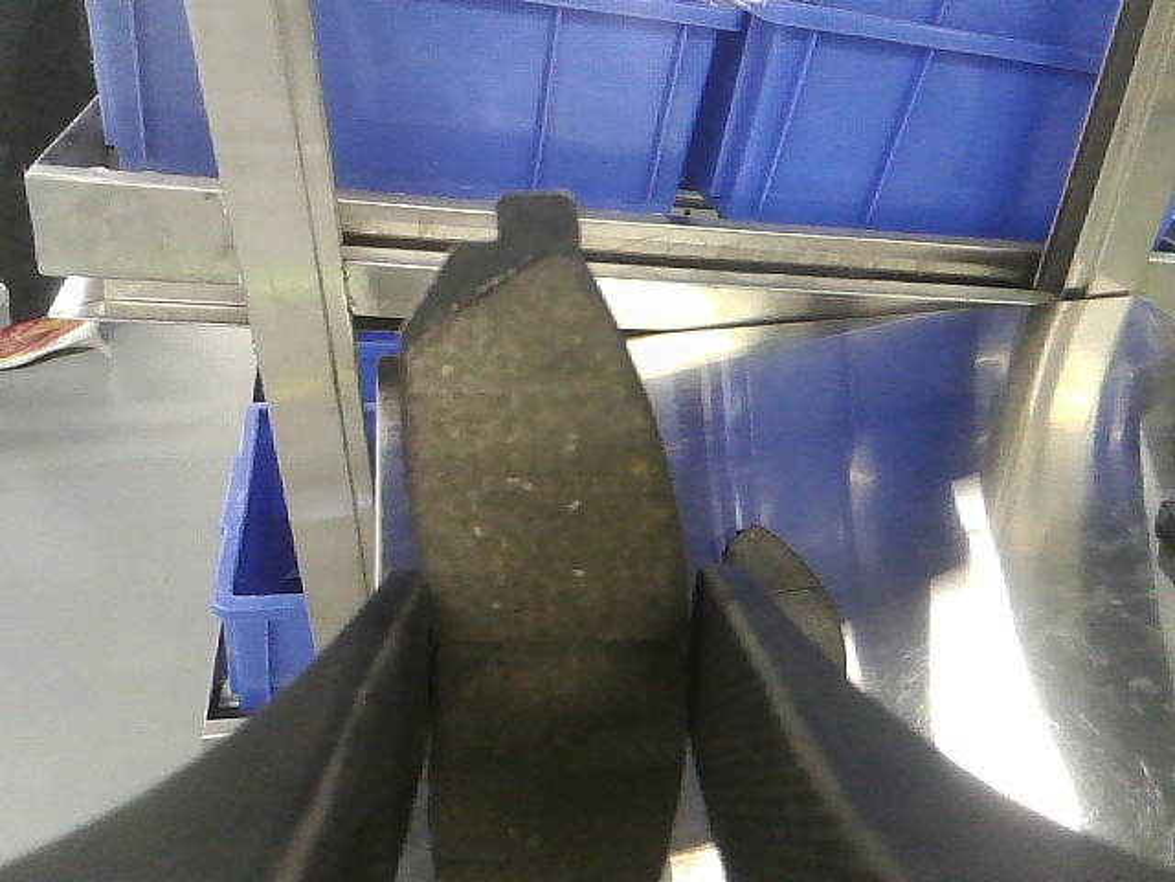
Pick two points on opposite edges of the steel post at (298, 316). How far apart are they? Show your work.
Physical span ~ 6.2 cm
Opposite edges: (249, 324), (347, 309)
Span in the image = sqrt((347 - 249)**2 + (324 - 309)**2) = 99 px
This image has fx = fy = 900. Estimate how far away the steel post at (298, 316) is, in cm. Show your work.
Distance = focal length * physical span / span in the image = 900 * 6.2 / 99 = 56.4 cm
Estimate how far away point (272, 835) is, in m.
0.064
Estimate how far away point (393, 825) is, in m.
0.093
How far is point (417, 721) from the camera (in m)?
0.103
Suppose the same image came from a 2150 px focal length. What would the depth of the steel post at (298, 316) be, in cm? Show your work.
Distance = focal length * physical span / span in the image = 2150 * 6.2 / 99 = 134.6 cm
